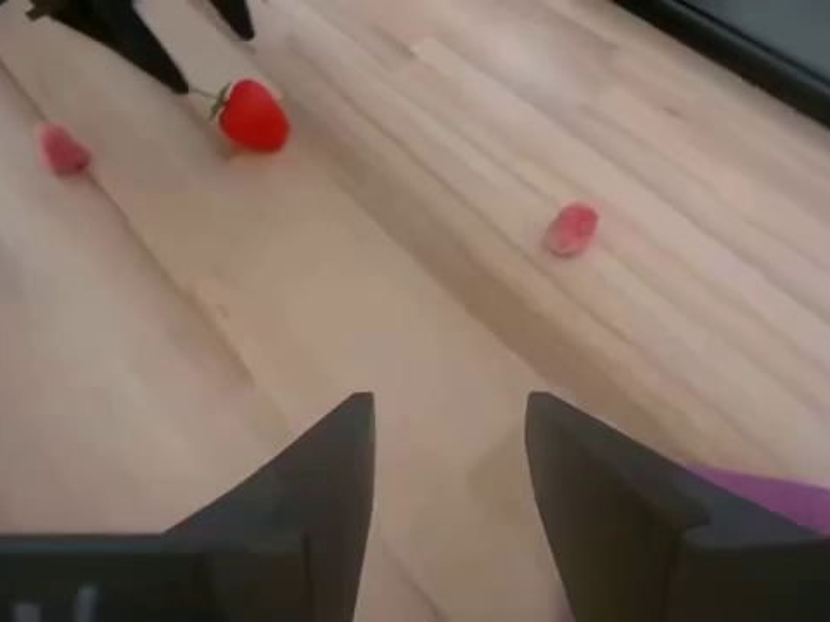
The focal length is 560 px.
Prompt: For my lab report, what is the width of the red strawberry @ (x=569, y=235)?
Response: 1.0 in.

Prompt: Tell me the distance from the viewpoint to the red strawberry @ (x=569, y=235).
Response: 12.5 in.

